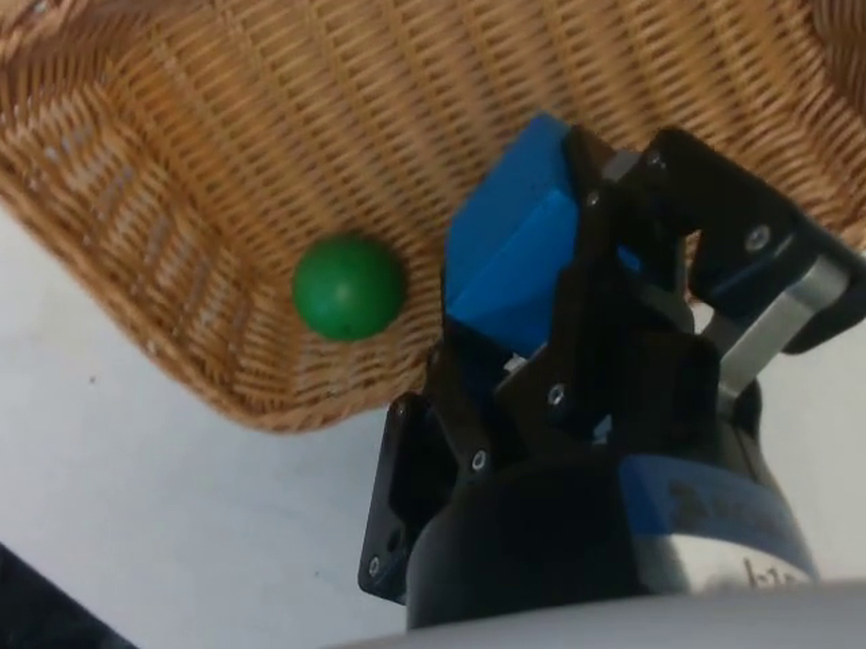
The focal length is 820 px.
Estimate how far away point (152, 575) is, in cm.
54.0
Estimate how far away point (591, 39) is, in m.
0.29
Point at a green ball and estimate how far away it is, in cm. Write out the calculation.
Pixel: (349, 280)
Opposite edges: (292, 287), (405, 287)
Size in pixels = 405 - 292 = 113 px
Physical size: about 4.4 cm
Distance = focal length * physical size / size in pixels = 820 * 4.4 / 113 = 31.9 cm
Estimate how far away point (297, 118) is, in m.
0.32
